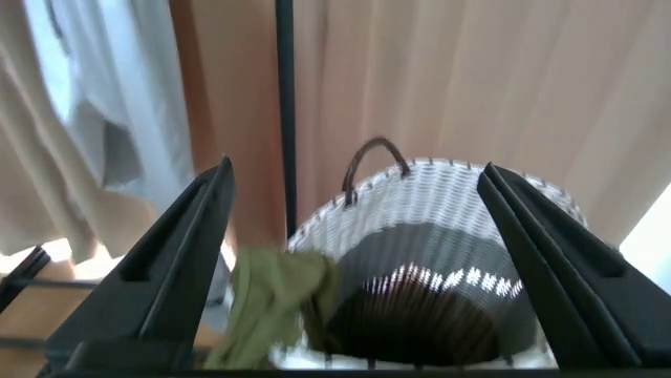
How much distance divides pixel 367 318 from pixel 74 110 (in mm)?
667

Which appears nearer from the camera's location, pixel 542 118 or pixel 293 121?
pixel 293 121

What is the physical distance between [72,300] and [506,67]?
106.5cm

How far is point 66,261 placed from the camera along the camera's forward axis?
2.942 ft

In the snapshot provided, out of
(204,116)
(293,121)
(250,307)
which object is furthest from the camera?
(204,116)

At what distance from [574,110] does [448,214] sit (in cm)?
31.8

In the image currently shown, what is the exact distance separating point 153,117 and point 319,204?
0.521 meters

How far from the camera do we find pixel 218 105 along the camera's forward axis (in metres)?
0.654

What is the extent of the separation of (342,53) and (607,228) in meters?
0.746

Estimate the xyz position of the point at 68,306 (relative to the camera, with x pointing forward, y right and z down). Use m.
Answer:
(0.775, -0.603, 0.267)

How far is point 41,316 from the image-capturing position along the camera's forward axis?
0.752 m

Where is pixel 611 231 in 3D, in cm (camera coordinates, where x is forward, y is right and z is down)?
(80.1, 66.6, 10.0)

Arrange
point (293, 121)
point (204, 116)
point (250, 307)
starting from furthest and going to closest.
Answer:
1. point (204, 116)
2. point (293, 121)
3. point (250, 307)

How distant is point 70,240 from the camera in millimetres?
844

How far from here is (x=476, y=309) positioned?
2.280 ft

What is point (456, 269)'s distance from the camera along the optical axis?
2.320 ft

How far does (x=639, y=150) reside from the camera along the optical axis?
26.32 inches

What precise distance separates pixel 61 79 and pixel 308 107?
0.399m

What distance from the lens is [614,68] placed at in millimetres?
592

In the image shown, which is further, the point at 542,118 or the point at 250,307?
the point at 542,118

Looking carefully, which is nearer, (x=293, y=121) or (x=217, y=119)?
(x=293, y=121)

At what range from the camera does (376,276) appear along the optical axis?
74.3cm

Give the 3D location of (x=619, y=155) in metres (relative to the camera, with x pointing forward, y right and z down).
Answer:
(0.685, 0.584, -0.068)
